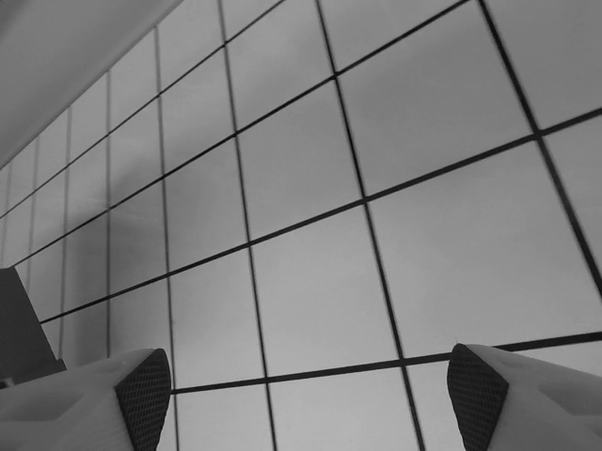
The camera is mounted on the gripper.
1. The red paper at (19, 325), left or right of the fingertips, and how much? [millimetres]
257mm left.
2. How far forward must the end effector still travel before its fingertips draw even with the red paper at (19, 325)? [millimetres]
About 190mm.
